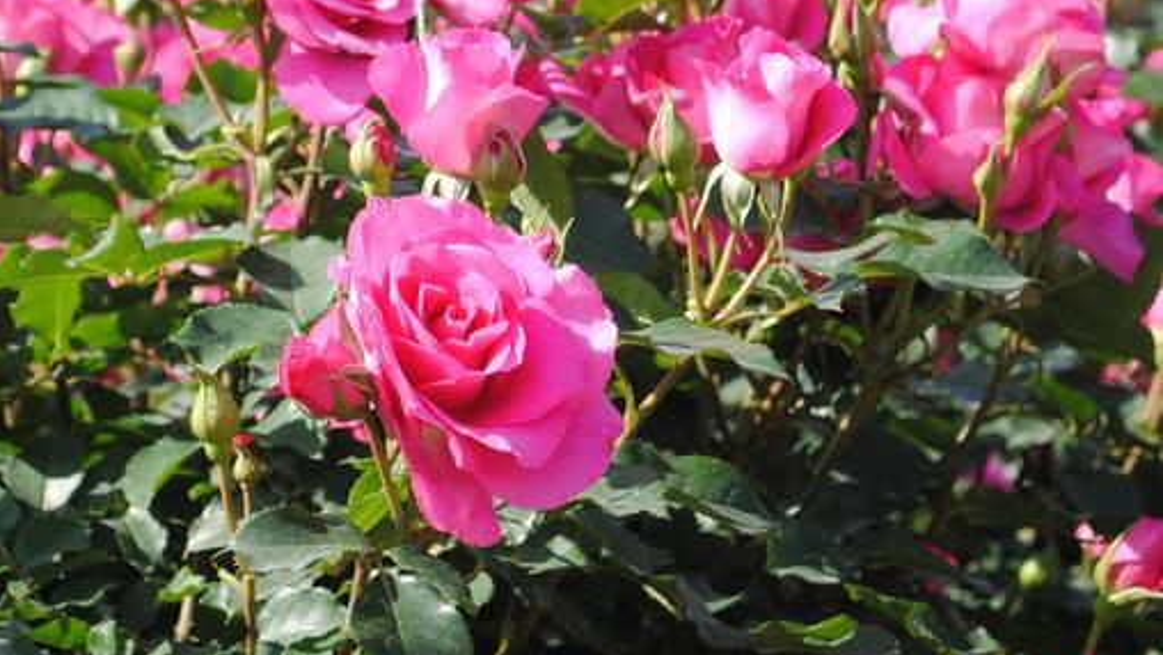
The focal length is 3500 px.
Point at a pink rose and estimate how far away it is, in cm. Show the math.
Location: (479, 360)
Edge pixels: (394, 198), (555, 502)
Size in the image = √((555 − 394)² + (502 − 198)²) = 344 px
Actual size ≈ 9.7 cm
Distance from the camera = focal length × actual size ÷ size in the image = 3500 × 9.7 ÷ 344 = 98.7 cm
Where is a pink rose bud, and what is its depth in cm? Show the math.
Location: (772, 106)
Edge pixels: (701, 69), (839, 138)
Size in the image = √((839 − 701)² + (138 − 69)²) = 154 px
Actual size ≈ 4.8 cm
Distance from the camera = focal length × actual size ÷ size in the image = 3500 × 4.8 ÷ 154 = 109.1 cm
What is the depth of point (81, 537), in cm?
118.6
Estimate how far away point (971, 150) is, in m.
1.165
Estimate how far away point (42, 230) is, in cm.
116.0
